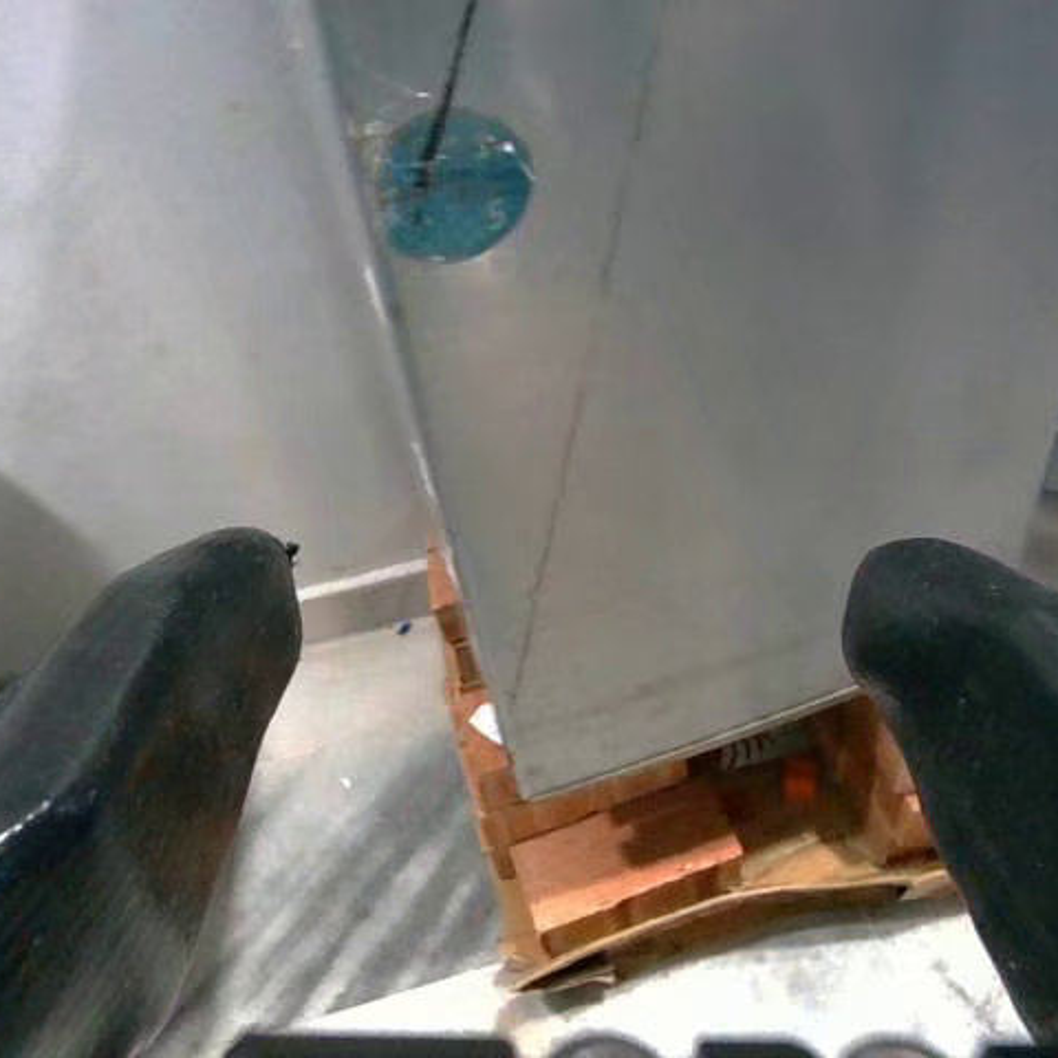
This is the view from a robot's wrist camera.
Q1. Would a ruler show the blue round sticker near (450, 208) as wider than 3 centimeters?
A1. Yes.

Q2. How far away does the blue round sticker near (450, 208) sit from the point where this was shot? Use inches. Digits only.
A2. 16.3

